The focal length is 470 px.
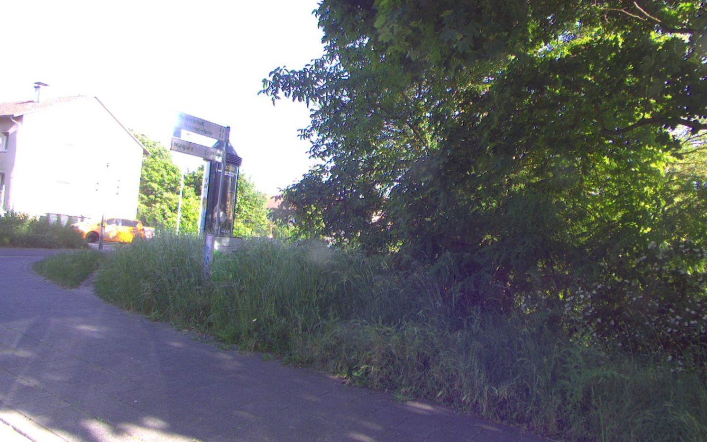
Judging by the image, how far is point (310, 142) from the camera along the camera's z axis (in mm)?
10944

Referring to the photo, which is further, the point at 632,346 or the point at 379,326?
the point at 632,346

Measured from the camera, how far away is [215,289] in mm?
7141

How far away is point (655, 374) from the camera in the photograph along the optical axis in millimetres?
4826

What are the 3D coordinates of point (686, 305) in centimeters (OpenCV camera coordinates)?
(428, 104, 576)

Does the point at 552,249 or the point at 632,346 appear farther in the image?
the point at 552,249

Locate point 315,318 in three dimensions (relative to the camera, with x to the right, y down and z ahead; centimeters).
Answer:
(-50, 123, 609)

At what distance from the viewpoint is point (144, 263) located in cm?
789

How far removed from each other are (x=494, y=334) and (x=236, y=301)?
3.66m

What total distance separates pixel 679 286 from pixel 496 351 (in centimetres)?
314

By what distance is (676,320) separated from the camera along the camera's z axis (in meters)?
5.79

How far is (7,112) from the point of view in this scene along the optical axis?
36.7 metres

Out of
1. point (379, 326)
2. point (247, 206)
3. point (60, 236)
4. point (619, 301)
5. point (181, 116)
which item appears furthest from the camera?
point (247, 206)

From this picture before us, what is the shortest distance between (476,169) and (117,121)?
38.7 meters

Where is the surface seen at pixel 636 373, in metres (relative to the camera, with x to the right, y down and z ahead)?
(2.86, 1.48, 4.51)

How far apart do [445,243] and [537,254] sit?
3.13 m

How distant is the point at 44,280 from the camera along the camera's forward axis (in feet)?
30.0

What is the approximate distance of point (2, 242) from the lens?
13377 millimetres

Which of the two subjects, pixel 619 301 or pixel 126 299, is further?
pixel 126 299

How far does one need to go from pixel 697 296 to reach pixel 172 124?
7.64 meters

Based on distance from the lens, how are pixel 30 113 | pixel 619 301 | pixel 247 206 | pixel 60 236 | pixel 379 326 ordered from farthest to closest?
pixel 247 206, pixel 30 113, pixel 60 236, pixel 619 301, pixel 379 326

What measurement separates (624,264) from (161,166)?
63.9m

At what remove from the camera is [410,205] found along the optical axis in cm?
816
